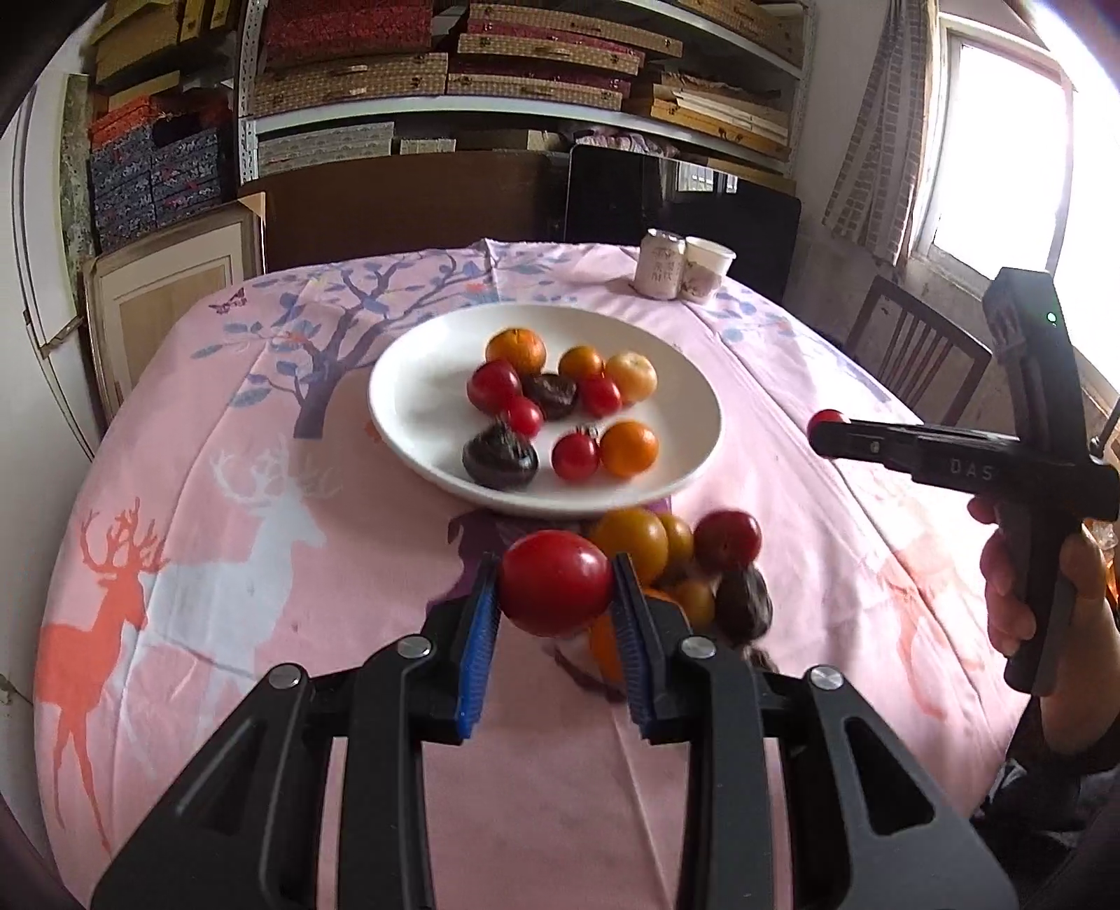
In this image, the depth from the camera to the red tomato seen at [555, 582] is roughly 10.3 centimeters.
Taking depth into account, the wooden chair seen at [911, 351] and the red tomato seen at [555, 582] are 107.0 centimeters apart.
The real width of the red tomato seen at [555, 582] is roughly 2.9 centimeters.
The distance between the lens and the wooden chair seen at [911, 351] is 72.0 centimeters.
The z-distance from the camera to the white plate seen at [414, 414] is 29.3 centimeters.
